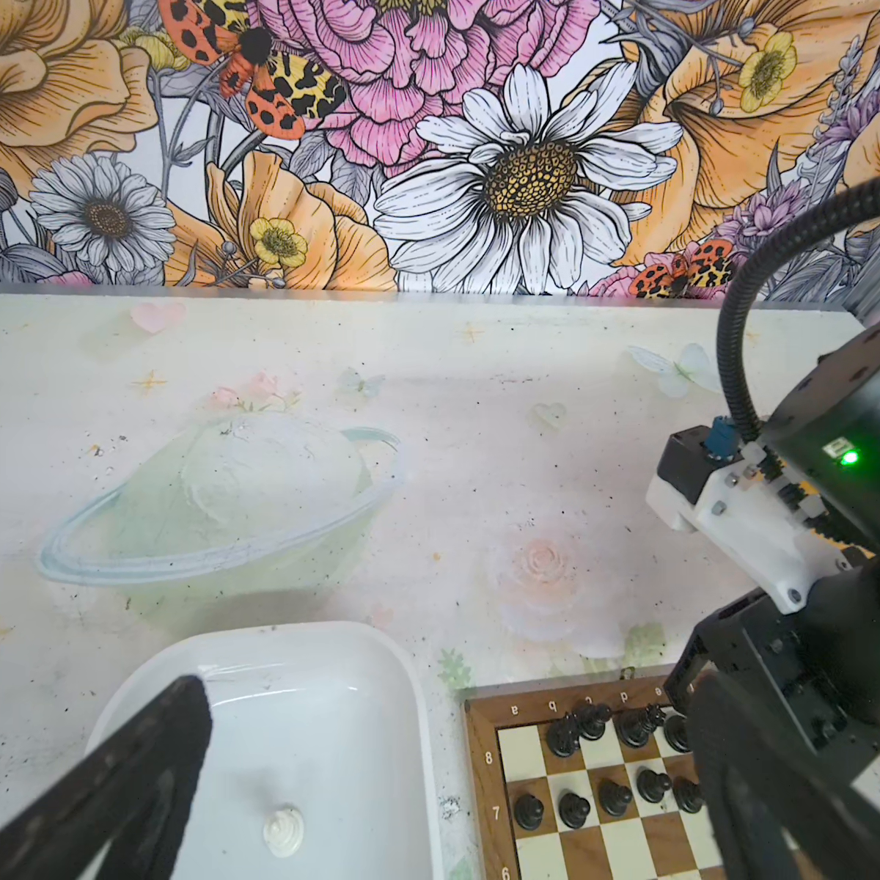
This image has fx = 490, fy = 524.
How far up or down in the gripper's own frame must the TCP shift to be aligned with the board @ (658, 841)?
Down 24.1 centimeters.
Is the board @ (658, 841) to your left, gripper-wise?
Nope.
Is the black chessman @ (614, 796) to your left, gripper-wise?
Nope.
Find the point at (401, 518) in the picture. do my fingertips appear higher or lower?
Lower.
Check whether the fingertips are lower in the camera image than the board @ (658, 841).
Nope.
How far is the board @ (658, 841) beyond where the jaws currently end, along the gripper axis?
Around 9.1 centimeters.
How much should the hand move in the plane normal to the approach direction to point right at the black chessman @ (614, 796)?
Right 9.5 centimeters; down 21.8 centimeters.
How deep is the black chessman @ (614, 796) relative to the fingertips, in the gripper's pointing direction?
Around 10.2 centimeters.
